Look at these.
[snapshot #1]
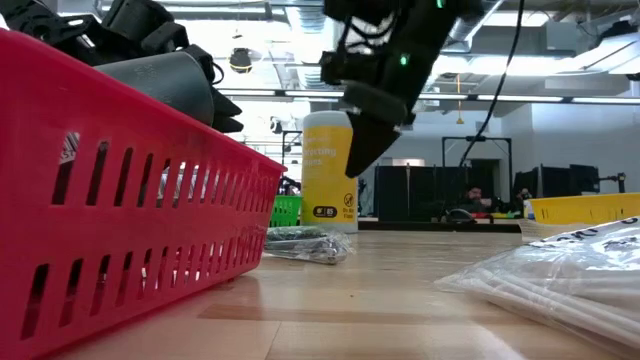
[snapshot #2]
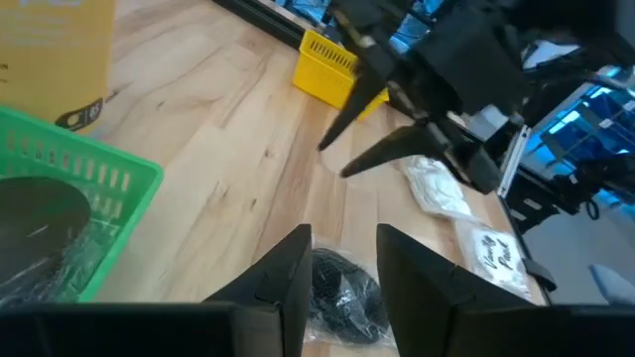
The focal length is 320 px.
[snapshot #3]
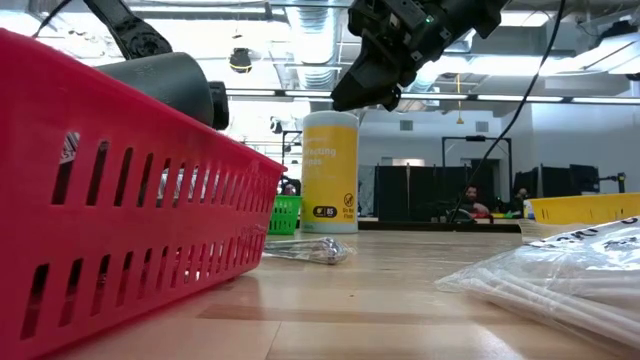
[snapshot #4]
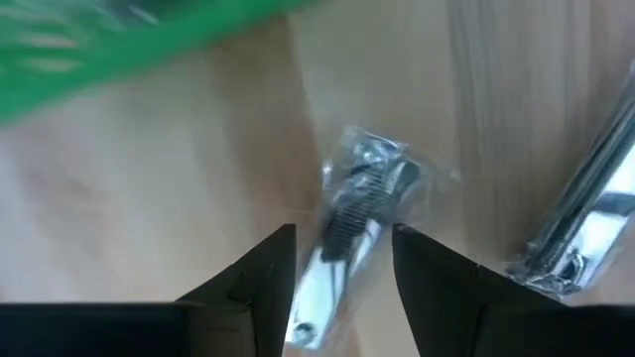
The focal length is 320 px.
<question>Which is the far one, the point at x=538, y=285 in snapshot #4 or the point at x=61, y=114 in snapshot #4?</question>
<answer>The point at x=61, y=114 in snapshot #4.</answer>
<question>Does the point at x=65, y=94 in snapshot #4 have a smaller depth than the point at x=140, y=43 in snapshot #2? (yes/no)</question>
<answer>Yes.</answer>
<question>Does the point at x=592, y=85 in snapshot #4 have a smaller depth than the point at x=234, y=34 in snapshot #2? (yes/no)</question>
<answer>Yes.</answer>
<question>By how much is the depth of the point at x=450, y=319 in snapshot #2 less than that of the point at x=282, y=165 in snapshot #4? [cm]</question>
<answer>4.8 centimeters.</answer>
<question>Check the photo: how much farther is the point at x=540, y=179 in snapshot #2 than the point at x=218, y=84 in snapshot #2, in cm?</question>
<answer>About 33.7 centimeters.</answer>
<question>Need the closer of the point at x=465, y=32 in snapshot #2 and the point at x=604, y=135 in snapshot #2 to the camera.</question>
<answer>The point at x=465, y=32 in snapshot #2.</answer>
